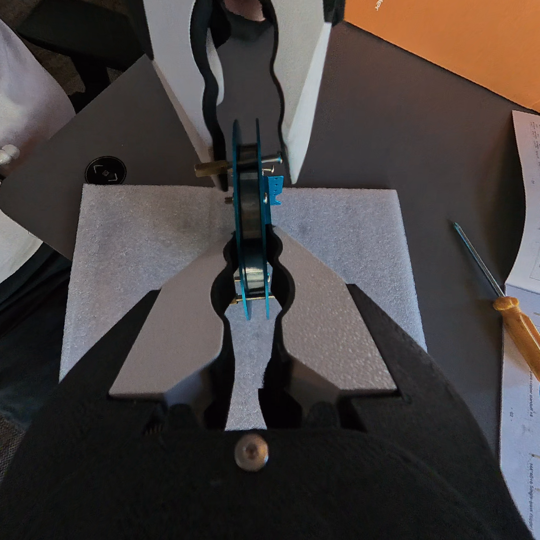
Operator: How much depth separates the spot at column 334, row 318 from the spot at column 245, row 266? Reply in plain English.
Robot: Taking the spot at column 334, row 318 as the reference, the spot at column 245, row 266 is farther away by 4.9 centimetres.
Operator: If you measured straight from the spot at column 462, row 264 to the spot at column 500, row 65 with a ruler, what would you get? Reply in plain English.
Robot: The real-world distance between the spot at column 462, row 264 and the spot at column 500, row 65 is approximately 21.7 centimetres.
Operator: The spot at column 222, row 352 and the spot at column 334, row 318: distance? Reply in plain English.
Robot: Measured point to point, the spot at column 222, row 352 and the spot at column 334, row 318 are 3.4 centimetres apart.
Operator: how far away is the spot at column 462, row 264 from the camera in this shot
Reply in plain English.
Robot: The z-distance from the camera to the spot at column 462, row 264 is 26.2 centimetres.
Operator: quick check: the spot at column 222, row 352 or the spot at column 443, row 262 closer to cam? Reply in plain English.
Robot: Between the spot at column 222, row 352 and the spot at column 443, row 262, the one that comes first in depth is the spot at column 222, row 352.
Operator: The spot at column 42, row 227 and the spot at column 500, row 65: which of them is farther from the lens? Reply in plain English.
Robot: When the spot at column 42, row 227 and the spot at column 500, row 65 are compared by camera distance, the farther is the spot at column 500, row 65.
